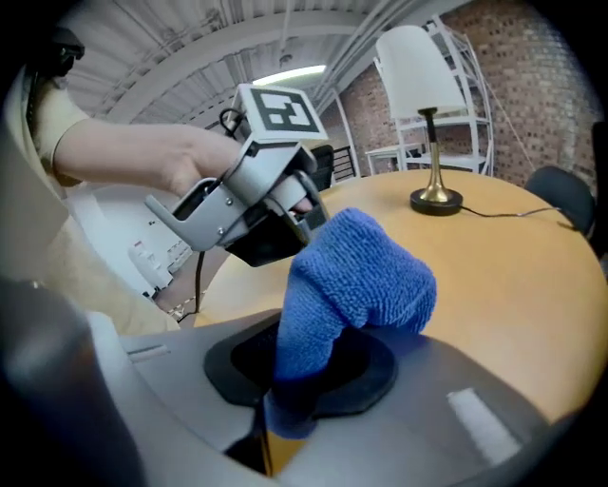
Estimate depth: the surface at <178, 282>. (Unit: m)
2.180 m.
is the surface at <301, 234> closer than 0.3 m to the camera
Yes.
Is the surface at <229, 210> less than 0.04 m out from the lens?
No.
